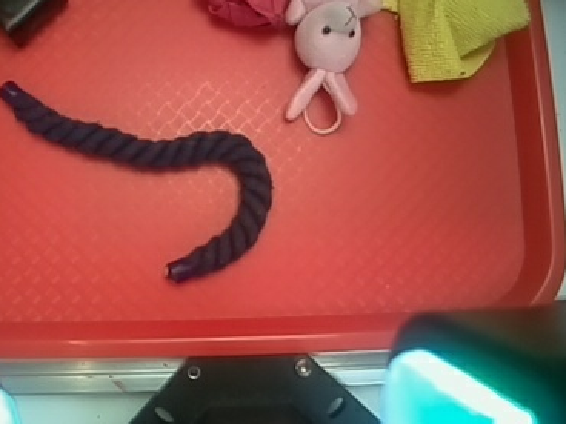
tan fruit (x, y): no tan fruit visible
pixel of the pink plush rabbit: (329, 17)
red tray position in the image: (203, 320)
